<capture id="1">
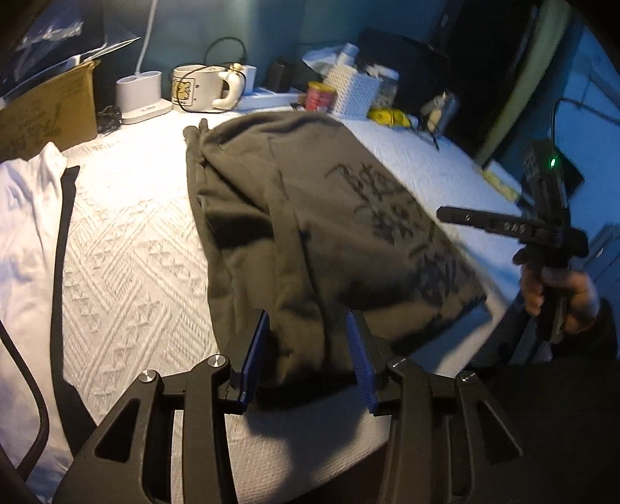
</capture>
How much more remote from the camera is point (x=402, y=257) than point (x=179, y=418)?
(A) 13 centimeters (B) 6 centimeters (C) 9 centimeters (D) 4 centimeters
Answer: C
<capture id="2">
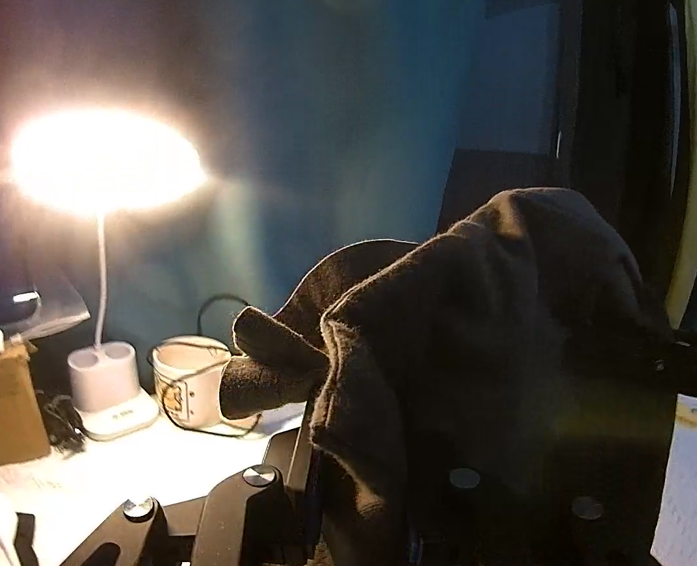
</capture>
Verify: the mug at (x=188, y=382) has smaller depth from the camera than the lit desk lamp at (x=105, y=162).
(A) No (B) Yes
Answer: A
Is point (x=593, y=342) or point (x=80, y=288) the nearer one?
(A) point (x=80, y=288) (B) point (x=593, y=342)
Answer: B
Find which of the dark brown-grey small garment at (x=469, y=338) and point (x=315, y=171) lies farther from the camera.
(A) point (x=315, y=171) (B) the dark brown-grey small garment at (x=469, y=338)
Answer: A
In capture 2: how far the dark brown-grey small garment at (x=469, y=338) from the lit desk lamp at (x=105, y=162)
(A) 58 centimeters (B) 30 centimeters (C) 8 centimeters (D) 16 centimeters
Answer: B
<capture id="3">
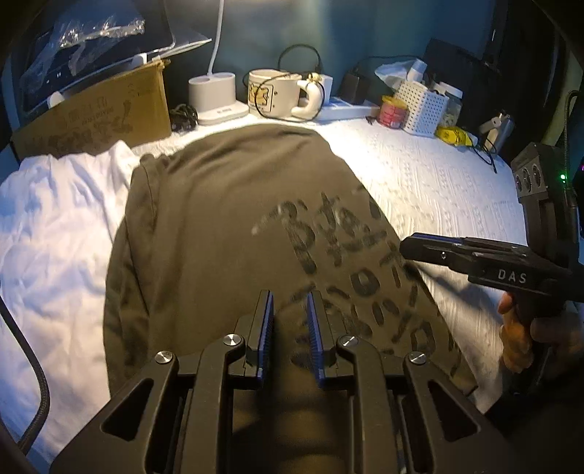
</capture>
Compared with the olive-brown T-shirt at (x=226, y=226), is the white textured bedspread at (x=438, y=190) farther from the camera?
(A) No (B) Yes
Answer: B
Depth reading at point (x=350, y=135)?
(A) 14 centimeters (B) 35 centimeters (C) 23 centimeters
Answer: B
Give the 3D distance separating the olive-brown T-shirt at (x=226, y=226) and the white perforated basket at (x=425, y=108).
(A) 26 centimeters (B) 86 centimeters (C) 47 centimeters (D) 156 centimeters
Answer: C
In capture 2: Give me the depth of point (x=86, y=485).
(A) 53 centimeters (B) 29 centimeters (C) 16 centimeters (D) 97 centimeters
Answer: B
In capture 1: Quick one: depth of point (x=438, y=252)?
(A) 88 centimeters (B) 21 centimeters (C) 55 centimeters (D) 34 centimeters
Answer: B
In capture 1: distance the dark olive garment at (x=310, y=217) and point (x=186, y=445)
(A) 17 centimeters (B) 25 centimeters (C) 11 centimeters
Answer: A
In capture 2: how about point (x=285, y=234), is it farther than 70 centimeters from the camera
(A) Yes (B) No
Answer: B
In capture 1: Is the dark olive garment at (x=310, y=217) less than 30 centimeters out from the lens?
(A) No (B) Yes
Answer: B
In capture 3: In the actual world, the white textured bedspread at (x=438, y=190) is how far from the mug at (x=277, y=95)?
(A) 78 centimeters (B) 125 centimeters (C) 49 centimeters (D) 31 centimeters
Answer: D
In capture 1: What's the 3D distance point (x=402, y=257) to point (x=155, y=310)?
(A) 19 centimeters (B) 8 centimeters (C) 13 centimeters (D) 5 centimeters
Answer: A
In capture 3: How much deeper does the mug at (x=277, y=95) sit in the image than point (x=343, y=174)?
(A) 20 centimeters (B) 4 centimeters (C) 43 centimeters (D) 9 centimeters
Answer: D
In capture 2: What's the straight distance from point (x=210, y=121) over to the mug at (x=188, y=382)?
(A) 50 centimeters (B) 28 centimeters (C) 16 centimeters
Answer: B
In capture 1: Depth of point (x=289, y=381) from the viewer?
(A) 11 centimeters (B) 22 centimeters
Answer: A
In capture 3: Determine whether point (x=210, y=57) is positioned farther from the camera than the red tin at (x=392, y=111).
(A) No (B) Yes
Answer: A
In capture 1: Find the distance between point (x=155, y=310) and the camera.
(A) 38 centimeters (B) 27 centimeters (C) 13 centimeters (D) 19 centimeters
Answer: C
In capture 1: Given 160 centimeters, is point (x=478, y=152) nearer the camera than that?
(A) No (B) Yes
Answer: B
